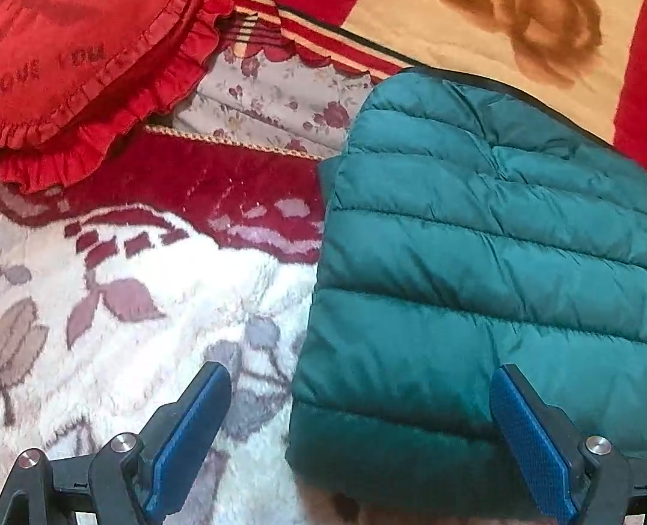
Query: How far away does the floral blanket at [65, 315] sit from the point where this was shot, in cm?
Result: 20.8 centimeters
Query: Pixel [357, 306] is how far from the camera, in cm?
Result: 13.7 centimeters
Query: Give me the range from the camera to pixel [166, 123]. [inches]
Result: 13.3 inches
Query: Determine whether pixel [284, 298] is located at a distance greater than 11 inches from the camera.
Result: no
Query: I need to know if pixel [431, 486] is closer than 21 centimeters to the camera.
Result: yes
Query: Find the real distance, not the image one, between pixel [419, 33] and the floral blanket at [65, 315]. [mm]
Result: 361 millimeters
